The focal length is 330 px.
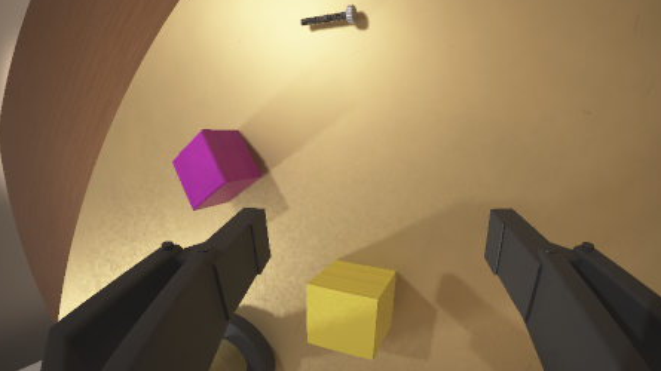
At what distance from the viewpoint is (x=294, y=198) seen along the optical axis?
267 mm

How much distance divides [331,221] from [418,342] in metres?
0.119

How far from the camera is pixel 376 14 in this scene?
220 mm

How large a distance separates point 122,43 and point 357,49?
1.886m

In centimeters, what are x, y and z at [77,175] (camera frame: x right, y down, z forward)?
(-177.4, -3.2, 188.7)

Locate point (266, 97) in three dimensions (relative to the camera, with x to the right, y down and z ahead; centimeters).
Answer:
(-5.4, -7.2, 26.7)

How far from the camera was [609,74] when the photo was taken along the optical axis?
0.517 ft

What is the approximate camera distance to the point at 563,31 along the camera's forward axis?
167 mm

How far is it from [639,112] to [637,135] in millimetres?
17

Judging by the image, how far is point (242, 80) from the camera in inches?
10.86

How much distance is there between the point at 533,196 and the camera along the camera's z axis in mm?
192

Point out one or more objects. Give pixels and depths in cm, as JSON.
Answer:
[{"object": "bolt", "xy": [349, 15], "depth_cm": 21.5}, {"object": "block", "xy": [351, 307], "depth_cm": 20.4}, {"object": "cube", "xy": [214, 168], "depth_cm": 23.9}]

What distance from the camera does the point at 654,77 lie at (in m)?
0.142

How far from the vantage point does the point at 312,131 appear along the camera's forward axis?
0.831 feet

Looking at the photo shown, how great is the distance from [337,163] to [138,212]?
0.903ft
